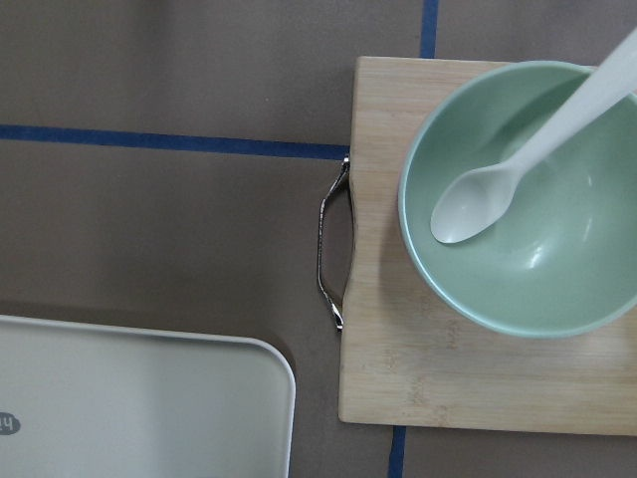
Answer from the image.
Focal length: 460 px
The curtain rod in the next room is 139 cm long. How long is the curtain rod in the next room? 139 cm
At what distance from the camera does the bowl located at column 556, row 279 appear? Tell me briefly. The camera sees the bowl located at column 556, row 279 at a depth of 26.0cm.
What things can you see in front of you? I can see a green bowl, a white spoon, a wooden board with a metal handle, a white tray, and a grey surface with blue lines.
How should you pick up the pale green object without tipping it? Grip its rim gently and keep it level
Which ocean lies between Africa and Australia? The Indian Ocean lies between Africa and Australia.
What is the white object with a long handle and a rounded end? A spoon
